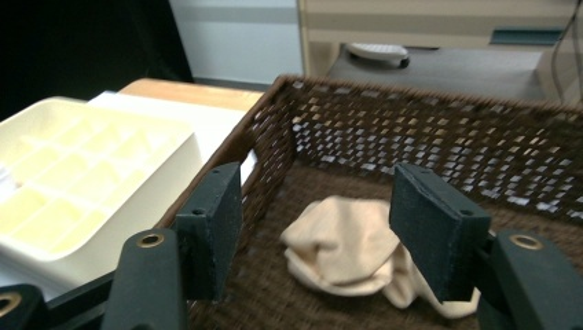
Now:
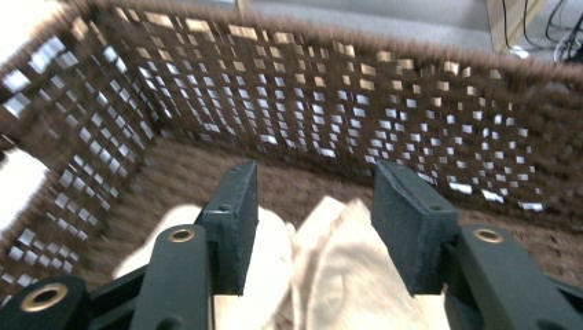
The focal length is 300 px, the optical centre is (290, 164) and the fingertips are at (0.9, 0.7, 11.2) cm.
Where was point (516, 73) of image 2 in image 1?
[540, 109]
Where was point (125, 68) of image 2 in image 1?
[288, 116]
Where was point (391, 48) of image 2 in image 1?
[459, 98]
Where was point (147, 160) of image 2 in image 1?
[286, 177]
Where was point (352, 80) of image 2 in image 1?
[434, 119]
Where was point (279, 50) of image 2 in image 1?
[390, 103]
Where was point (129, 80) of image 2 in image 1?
[289, 123]
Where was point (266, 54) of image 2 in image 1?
[381, 105]
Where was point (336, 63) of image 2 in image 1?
[425, 109]
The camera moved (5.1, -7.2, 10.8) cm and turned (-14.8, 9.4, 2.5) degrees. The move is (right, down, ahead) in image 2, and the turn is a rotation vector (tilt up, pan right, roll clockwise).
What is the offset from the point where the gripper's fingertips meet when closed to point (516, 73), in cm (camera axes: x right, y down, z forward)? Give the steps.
Same point in image 1: (540, 109)
Lens distortion: small
Without the rotation = (540, 109) rotated by (14.8, -9.4, -2.5) degrees = (478, 25)
Parallax in y = 25 − 73 = -48 px
Pixels from centre = 25 − 164 = -139 px
Depth = (focal length × move down − pixels from centre × move ahead) / parallax = (300 × (-7.2) − (-139) × 10.8) / (-48) = (-2160 − (-1501.2)) / (-48) = -658.8 / (-48) = 13.7 cm
Right of the camera ≈ 10.4 cm
Down from the camera ≈ -4.3 cm
From the fingertips = (right, down, depth) − fingertips = (10.4, -4.3, 13.7) − (0.9, 0.7, 11.2) = (9.5, -5.0, 2.5) cm
Between the fingers? no
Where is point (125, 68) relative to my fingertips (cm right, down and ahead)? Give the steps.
Same point in image 1: (288, 116)
Lens distortion: small
Without the rotation = (288, 116) rotated by (14.8, -9.4, -2.5) degrees = (232, 31)
Parallax in x = 232 − 125 = 107 px
Pixels from centre = 232 − 290 = -58 px
Depth = (focal length × move right − pixels from centre × move ahead) / parallax = (300 × 5.1 − (-58) × 10.8) / 107 = (1530 − (-626.4)) / 107 = 2156.4 / 107 = 20.2 cm
Right of the camera ≈ -11.2 cm
Down from the camera ≈ -6.6 cm
From the fingertips = (right, down, depth) − fingertips = (-11.2, -6.6, 20.2) − (0.9, 0.7, 11.2) = (-12.1, -7.3, 9.0) cm
Between the fingers? no
